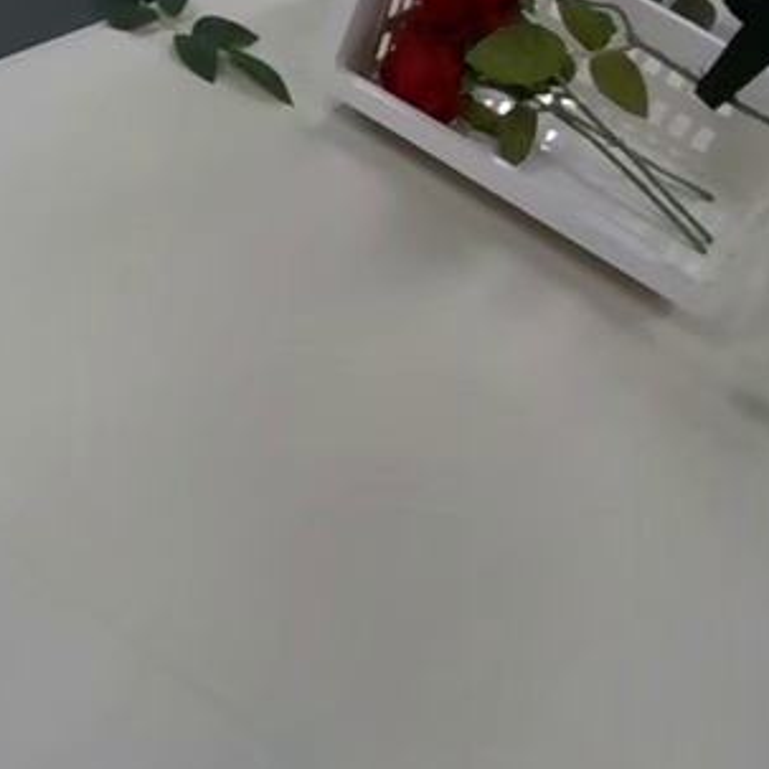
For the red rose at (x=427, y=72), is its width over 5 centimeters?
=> Yep.
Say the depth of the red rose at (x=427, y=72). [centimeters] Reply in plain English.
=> Roughly 75.0 centimeters from the viewpoint.
